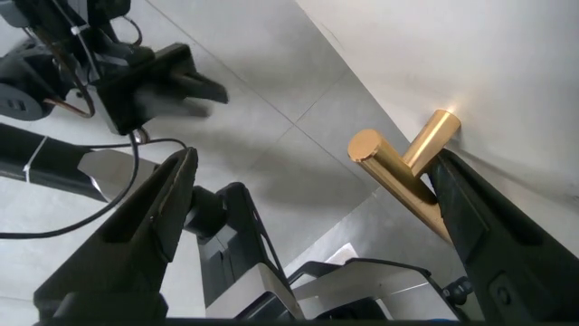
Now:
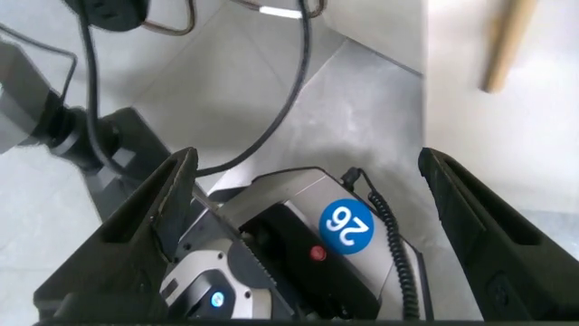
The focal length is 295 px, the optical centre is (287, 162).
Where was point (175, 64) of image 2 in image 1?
[246, 169]
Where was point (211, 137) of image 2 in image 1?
[281, 223]
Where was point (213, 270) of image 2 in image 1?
out of view
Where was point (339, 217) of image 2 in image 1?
out of view
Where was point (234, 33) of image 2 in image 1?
[303, 141]
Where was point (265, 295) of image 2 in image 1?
out of view
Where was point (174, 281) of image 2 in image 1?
out of view
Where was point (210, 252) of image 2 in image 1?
out of view
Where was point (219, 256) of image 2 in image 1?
out of view
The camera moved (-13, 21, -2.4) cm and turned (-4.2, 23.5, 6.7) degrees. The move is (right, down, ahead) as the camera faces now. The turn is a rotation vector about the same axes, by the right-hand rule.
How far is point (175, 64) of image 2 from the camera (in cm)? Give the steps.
Match in image 1: (246, 169)
Lens distortion: small
Corrected for the turn = (246, 169) rotated by (4.2, -23.5, -6.7) degrees = (107, 160)
Parallax in y = 160 - 64 = 96 px
Pixels from centre = 160 - 162 = -2 px
Depth = (focal length * move down - pixels from centre * move ahead) / parallax = (295 * 21 - (-2) * (-2.4)) / 96 = (6195 - 4.8) / 96 = 6190.2 / 96 = 64.5 cm
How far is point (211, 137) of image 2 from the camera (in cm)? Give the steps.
Match in image 1: (281, 223)
Lens distortion: small
Corrected for the turn = (281, 223) rotated by (4.2, -23.5, -6.7) degrees = (160, 213)
Parallax in y = 213 - 137 = 76 px
Pixels from centre = 213 - 162 = 51 px
Depth = (focal length * move down - pixels from centre * move ahead) / parallax = (295 * 21 - 51 * (-2.4)) / 76 = (6195 - (-122.4)) / 76 = 6317.4 / 76 = 83.1 cm
